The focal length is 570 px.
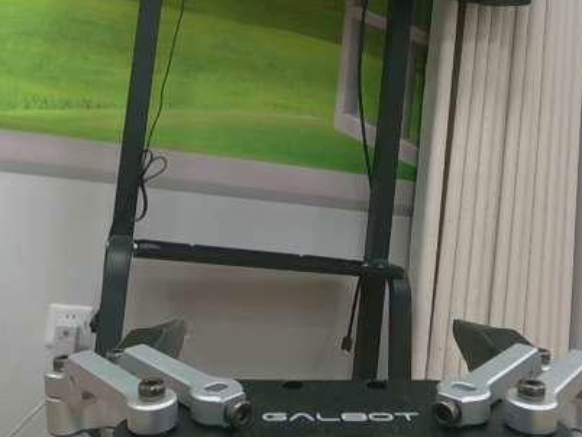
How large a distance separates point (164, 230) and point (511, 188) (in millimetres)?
753

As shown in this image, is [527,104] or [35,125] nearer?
[35,125]

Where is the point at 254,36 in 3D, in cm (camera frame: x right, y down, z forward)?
(-8.2, -40.0, 123.4)

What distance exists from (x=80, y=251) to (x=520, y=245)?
36.68 inches

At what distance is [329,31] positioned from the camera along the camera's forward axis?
1.275 metres

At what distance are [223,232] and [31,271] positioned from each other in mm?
394

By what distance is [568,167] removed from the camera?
1258mm

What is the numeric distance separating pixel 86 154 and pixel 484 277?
87.4 centimetres

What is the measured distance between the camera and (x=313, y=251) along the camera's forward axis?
4.178 feet

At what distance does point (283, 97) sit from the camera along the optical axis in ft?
4.111

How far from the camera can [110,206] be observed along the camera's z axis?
117.2 cm

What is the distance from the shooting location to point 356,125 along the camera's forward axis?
50.97 inches

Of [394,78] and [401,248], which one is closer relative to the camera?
[394,78]

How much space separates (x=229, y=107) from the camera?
122.5cm

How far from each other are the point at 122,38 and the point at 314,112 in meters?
0.439

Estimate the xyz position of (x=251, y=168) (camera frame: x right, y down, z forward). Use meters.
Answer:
(-0.087, -0.110, 1.239)

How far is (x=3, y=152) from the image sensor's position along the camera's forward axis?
3.680 feet

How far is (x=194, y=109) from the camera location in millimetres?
1208

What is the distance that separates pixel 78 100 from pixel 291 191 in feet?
1.590

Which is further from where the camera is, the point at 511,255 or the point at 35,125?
the point at 511,255

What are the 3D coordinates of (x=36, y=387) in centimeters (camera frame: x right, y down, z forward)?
(-48.8, 32.4, 109.5)
